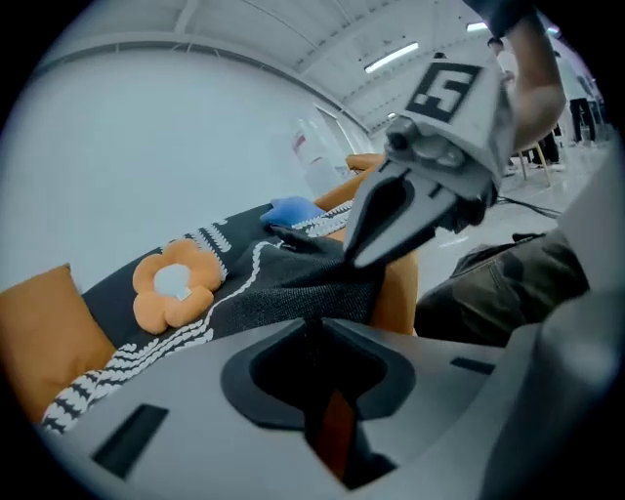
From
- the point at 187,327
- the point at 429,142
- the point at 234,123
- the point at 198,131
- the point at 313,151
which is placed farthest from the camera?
the point at 313,151

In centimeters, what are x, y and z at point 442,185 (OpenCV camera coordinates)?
(9.0, -4.4, 7.9)

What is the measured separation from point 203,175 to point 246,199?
26.0cm

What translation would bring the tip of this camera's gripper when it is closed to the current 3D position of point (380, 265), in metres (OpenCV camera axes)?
(0.047, -0.039, 0.007)

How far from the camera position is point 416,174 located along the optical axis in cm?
9.7

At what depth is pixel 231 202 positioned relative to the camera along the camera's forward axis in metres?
0.68

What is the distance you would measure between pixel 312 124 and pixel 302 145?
0.22 m

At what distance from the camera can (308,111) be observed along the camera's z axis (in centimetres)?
160.0

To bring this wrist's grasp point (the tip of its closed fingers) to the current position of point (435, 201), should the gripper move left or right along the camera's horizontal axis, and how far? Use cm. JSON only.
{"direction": "right", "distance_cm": 7.7}

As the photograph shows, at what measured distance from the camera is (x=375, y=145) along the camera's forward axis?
409.3 cm

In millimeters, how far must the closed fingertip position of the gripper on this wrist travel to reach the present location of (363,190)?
126

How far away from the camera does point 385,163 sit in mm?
126

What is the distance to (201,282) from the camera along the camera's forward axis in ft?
1.21

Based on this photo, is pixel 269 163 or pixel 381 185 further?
pixel 269 163

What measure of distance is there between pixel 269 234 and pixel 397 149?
65.1cm

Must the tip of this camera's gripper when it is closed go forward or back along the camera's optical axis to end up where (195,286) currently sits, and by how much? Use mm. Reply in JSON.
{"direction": "forward", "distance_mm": 241}

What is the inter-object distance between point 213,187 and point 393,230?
0.82m

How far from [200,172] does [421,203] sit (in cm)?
88.5

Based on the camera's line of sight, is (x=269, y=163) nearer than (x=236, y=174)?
No

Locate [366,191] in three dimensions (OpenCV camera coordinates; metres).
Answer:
(0.053, -0.057, 0.139)

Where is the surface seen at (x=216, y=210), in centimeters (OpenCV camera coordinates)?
(-46.7, -17.9, 61.4)

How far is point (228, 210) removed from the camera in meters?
0.66

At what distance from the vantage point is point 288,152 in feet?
3.58

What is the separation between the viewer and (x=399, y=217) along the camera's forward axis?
10.5 cm

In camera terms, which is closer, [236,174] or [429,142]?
[429,142]

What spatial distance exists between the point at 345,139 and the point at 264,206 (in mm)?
3104

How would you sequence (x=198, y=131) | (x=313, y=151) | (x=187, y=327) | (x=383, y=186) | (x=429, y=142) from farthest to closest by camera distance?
(x=313, y=151)
(x=198, y=131)
(x=187, y=327)
(x=383, y=186)
(x=429, y=142)
